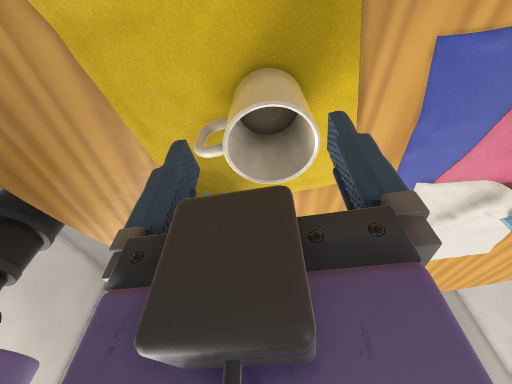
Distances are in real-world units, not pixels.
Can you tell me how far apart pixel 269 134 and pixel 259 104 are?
0.107 m

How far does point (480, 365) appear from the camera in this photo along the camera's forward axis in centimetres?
4.3

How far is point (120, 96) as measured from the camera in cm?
23.6

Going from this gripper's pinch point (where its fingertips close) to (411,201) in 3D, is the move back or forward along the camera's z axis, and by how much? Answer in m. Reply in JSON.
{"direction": "back", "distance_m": 0.075}

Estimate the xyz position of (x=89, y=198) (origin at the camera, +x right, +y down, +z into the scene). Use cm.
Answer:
(-26.6, 1.0, 35.3)

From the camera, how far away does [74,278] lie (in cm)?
176.0

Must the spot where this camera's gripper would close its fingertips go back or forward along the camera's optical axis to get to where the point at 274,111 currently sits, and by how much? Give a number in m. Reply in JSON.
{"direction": "forward", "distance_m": 0.088}

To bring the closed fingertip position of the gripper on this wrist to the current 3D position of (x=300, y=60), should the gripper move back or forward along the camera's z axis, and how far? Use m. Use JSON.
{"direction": "forward", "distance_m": 0.059}

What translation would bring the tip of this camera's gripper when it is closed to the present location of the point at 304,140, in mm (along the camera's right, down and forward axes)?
(45, -16, 57)

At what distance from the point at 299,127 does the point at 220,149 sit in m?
0.089

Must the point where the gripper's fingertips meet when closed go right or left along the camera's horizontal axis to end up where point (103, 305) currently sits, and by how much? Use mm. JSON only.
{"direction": "left", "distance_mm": 47}

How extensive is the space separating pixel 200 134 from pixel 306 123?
0.104 m

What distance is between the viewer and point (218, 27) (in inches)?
7.69

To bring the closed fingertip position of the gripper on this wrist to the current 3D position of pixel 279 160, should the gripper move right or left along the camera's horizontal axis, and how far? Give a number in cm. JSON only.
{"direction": "right", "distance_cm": 2.3}

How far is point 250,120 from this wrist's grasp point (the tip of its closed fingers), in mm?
107

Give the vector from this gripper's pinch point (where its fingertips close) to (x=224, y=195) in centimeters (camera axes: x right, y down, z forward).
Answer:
(-1.0, 3.5, -9.7)

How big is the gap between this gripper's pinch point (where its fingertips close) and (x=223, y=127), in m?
0.095

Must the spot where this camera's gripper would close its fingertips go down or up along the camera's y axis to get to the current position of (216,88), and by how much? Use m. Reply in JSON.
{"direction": "up", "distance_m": 0.075}

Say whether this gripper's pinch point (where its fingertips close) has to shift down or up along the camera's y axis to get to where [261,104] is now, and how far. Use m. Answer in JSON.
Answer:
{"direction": "up", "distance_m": 0.028}

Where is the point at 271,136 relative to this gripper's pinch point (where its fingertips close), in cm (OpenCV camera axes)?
(1.7, -3.2, 10.6)
